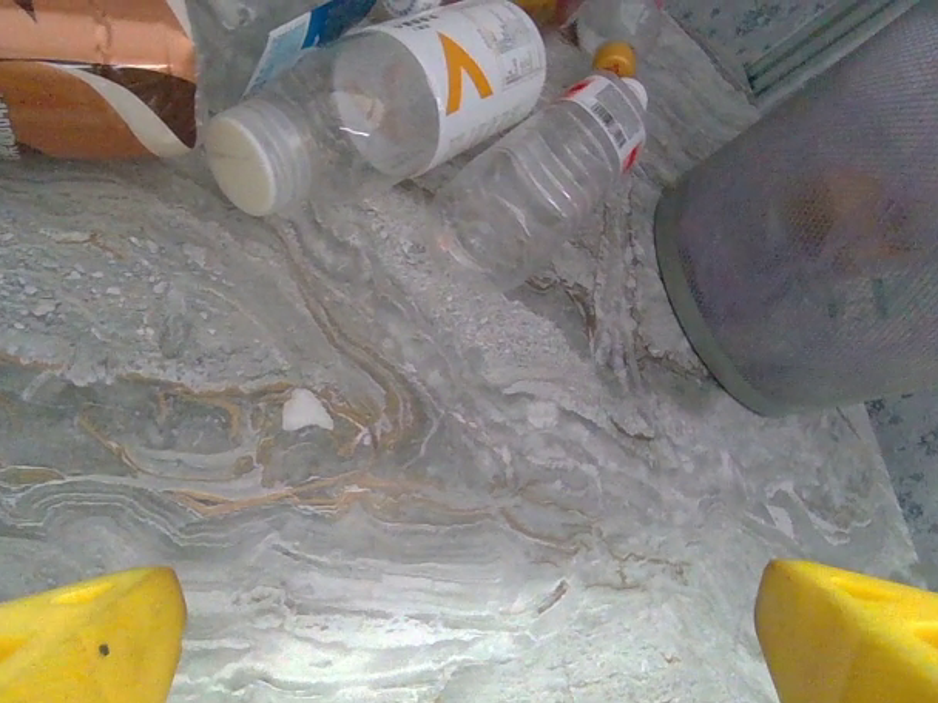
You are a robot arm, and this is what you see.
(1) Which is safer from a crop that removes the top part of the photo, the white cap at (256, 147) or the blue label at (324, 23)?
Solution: the white cap
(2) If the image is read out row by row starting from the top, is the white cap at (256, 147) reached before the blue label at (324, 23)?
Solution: no
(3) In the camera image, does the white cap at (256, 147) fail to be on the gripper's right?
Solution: yes
